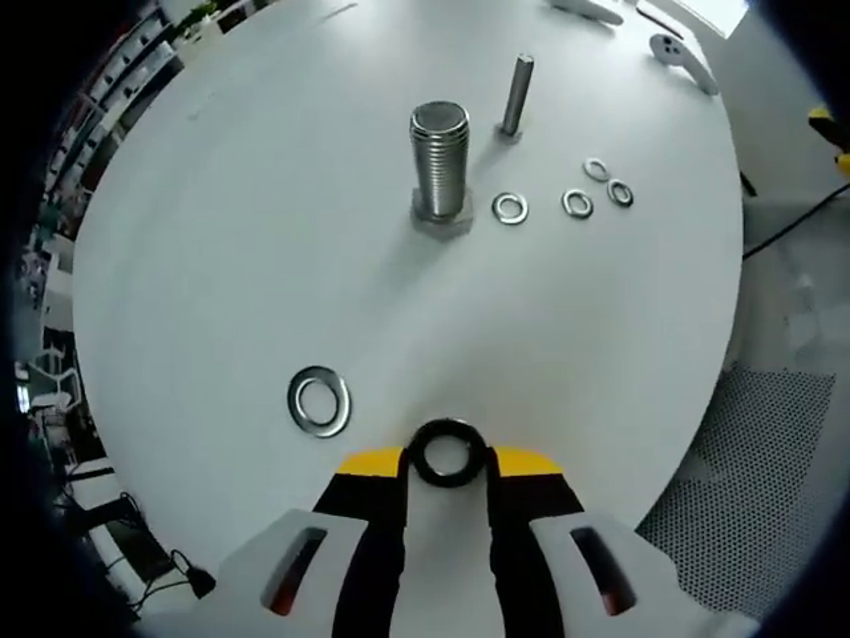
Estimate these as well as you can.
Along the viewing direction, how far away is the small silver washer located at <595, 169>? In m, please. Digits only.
0.140
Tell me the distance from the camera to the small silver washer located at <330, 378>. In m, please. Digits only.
0.129
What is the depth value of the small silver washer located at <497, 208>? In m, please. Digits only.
0.136
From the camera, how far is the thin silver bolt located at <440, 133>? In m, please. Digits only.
0.072
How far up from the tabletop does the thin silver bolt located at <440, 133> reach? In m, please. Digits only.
0.066
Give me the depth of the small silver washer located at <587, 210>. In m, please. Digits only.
0.136
